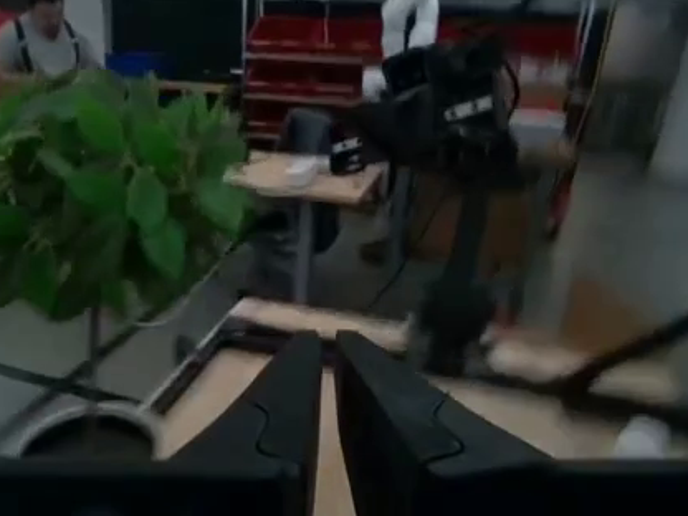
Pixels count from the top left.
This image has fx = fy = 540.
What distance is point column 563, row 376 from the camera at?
3 ft
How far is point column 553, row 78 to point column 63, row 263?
10 ft
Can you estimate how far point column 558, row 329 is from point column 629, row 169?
12 ft
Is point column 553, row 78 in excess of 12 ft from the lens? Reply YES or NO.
NO
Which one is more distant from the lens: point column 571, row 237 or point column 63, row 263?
point column 571, row 237
